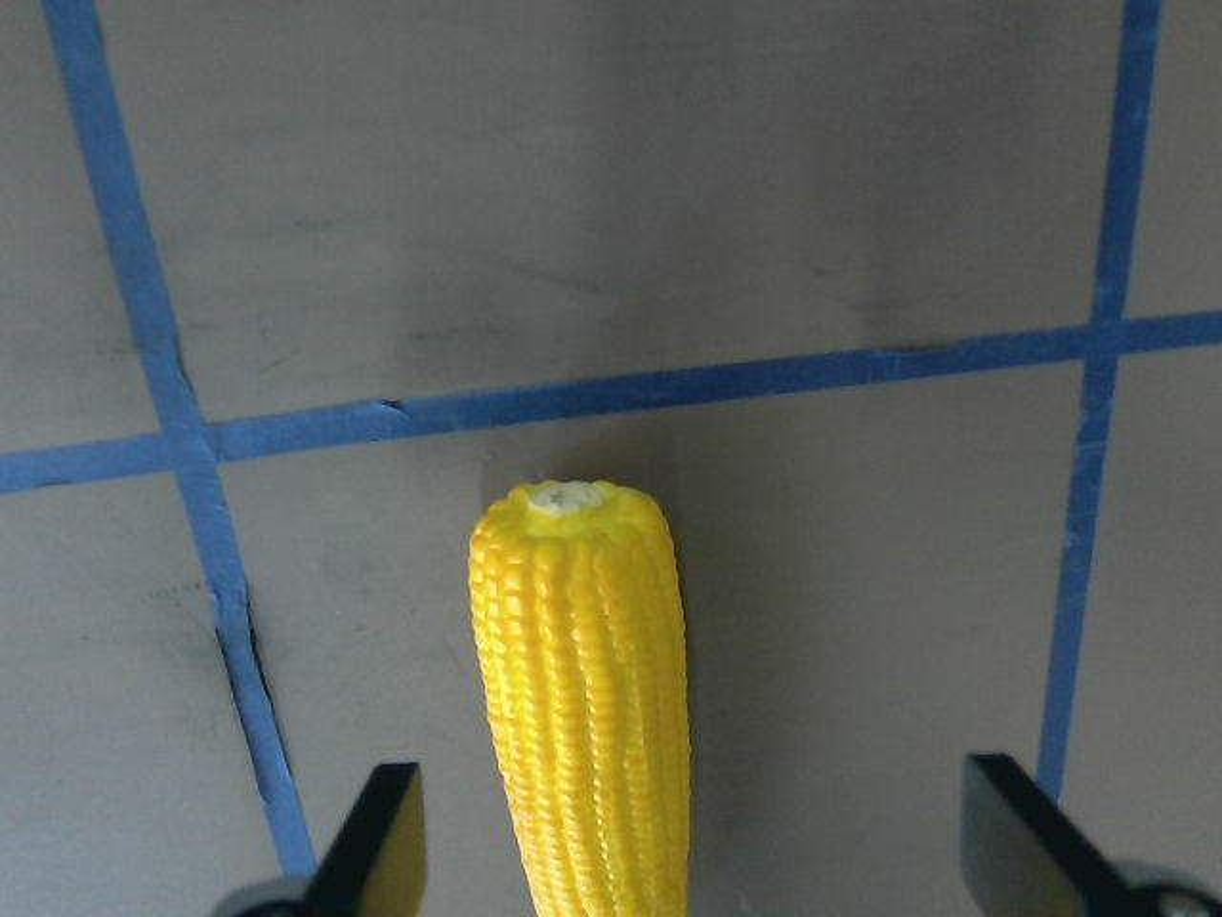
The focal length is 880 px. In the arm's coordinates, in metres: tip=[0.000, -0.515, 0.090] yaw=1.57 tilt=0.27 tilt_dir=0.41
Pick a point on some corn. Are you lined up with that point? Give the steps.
Corn: pixel (575, 581)
Where the gripper would land: (646, 637)
Offset right in the image ≈ -0.016 m
Offset up in the image ≈ 0.015 m
Image right, in the arm's axes = (cos(yaw), sin(yaw)) = (cos(1.57), sin(1.57)) = (0.001, 1.000)
Image up, in the arm's axes = (-sin(yaw), cos(yaw)) = (-1.000, 0.001)
Move = offset right * image right + offset up * image up = -0.016 * (0.001, 1.000) + 0.015 * (-1.000, 0.001) = (-0.015, -0.016) m
New position = tip + move = (0.000, -0.515) + (-0.015, -0.016) = (-0.015, -0.531) m
Distance to move = sqrt((-0.015)^2 + (-0.016)^2) = 0.022 m
Lined up (within 0.02 m)? 0.022 >= 0.02, so no
